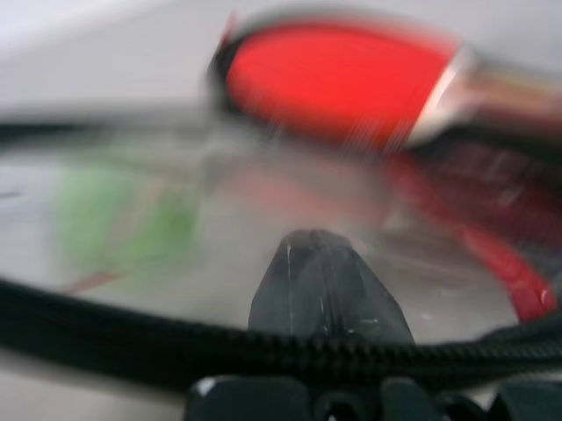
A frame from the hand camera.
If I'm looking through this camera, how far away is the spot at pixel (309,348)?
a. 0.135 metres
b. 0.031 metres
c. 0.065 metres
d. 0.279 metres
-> c. 0.065 metres
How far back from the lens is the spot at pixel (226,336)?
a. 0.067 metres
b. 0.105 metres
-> a. 0.067 metres
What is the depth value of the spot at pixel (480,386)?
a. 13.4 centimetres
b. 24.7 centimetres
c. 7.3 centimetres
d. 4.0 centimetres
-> c. 7.3 centimetres
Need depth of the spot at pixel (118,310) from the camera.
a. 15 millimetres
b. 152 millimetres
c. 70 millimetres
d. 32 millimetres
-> c. 70 millimetres
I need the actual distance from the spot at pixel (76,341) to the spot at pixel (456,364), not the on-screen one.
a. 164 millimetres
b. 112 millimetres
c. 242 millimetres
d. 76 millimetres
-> d. 76 millimetres
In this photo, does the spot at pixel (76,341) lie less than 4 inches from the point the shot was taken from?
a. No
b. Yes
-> b. Yes
